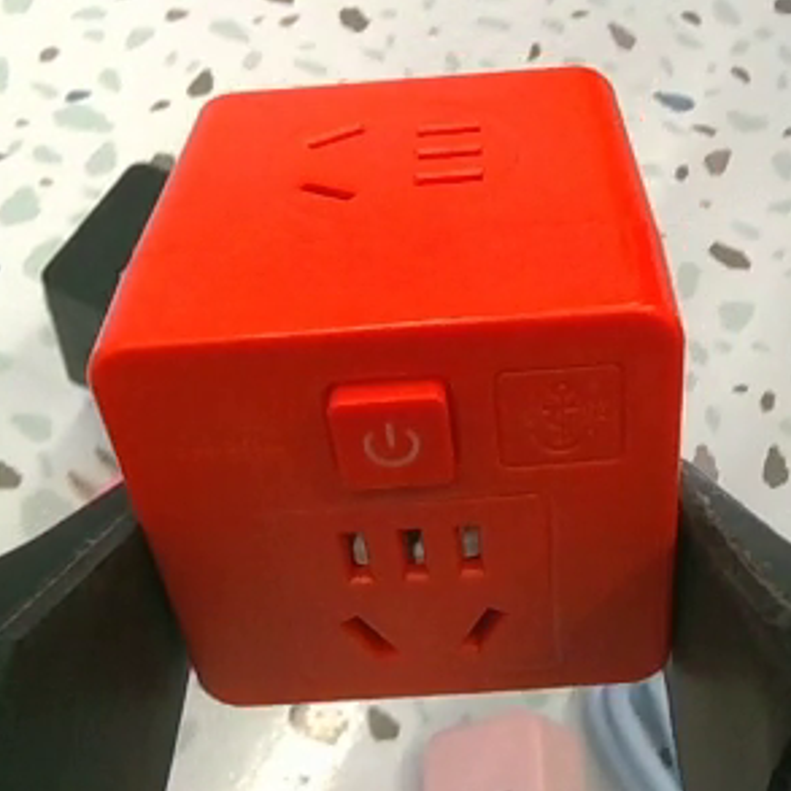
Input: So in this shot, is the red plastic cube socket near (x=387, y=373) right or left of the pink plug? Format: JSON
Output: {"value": "left"}
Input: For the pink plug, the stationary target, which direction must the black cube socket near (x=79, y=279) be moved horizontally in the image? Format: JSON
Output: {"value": "right"}
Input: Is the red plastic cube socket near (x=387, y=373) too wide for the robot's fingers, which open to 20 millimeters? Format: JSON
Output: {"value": true}
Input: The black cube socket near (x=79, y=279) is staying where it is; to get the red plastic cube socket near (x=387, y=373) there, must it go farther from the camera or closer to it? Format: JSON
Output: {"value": "farther"}
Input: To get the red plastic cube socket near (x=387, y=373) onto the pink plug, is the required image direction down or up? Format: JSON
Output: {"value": "down"}
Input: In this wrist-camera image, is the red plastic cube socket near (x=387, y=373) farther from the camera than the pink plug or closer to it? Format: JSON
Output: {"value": "closer"}
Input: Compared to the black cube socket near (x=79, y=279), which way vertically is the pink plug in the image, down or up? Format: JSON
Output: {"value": "down"}
